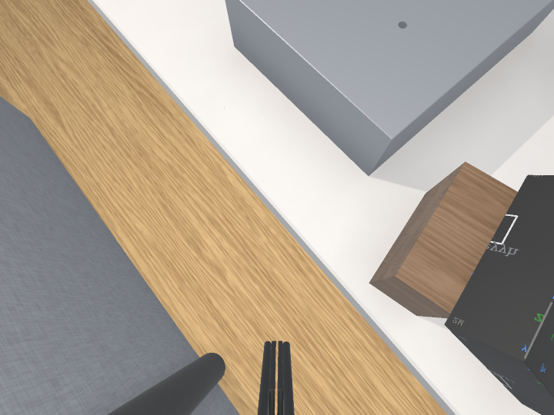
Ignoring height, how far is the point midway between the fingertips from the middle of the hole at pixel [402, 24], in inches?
8.3
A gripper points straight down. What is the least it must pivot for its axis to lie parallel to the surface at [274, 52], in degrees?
0
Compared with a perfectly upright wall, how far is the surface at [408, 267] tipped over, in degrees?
90
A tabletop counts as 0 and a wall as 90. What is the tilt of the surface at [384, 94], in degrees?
0
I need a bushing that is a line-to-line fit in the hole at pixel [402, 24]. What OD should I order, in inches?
0.2
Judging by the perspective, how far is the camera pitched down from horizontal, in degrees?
74
